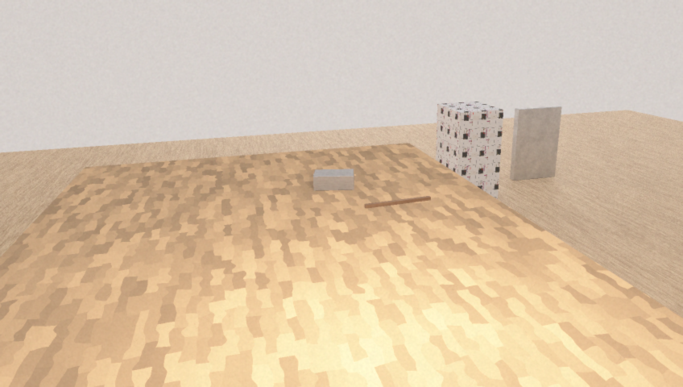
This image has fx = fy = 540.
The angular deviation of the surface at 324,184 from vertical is 0°.
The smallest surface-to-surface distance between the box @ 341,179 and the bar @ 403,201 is 4.5 inches.
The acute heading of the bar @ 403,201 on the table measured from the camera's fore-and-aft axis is 74°.
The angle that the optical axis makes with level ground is 18°.
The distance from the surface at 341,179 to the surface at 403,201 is 6.2 inches.
